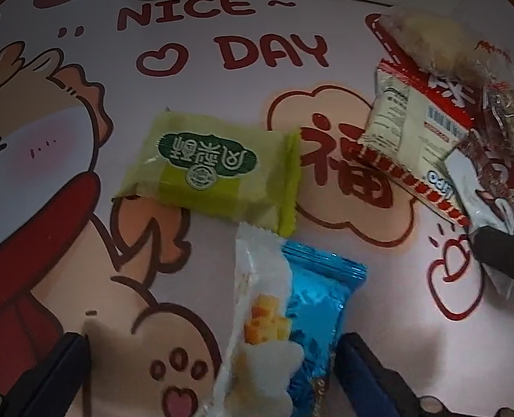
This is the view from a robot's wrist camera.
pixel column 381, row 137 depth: 14 centimeters
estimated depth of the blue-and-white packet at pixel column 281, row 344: 9 centimeters
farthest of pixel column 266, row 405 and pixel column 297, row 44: pixel column 297, row 44
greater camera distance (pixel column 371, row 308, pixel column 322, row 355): pixel column 371, row 308
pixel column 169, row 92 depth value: 15 centimeters
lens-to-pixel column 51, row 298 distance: 11 centimeters
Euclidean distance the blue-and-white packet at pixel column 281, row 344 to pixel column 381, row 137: 10 centimeters
